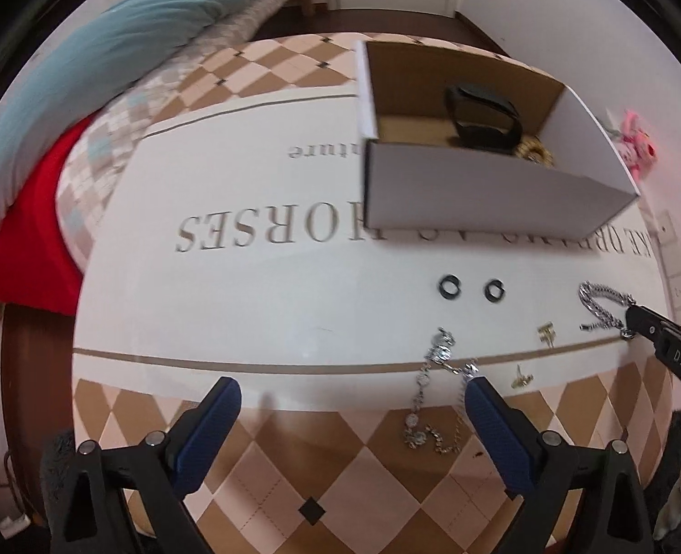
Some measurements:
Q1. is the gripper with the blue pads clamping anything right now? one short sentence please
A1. no, its jaws are wide open and nothing is clamped between them.

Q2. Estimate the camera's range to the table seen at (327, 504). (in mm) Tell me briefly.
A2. It's about 113 millimetres away.

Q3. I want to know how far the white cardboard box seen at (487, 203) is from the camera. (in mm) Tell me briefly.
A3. Depth: 133 millimetres.

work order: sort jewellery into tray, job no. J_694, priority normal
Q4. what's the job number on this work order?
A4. job no. J_694

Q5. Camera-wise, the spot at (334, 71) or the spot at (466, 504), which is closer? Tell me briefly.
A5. That's the spot at (466, 504).

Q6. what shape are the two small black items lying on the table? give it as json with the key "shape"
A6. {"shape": "ring"}

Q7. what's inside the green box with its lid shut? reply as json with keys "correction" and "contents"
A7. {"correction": "the box isn't green or shut, it's white on the outside and open at the top", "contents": ["black band", "gold-coloured coiled item"]}

